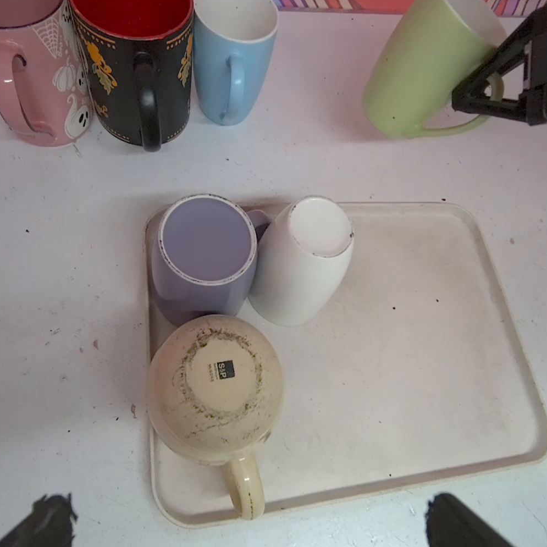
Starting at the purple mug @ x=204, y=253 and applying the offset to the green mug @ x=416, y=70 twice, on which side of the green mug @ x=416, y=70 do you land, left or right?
Right
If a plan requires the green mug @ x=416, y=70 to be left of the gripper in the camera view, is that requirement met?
No
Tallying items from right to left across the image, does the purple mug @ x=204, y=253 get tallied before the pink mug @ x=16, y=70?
Yes
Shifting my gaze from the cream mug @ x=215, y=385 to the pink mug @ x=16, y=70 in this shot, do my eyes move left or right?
Left
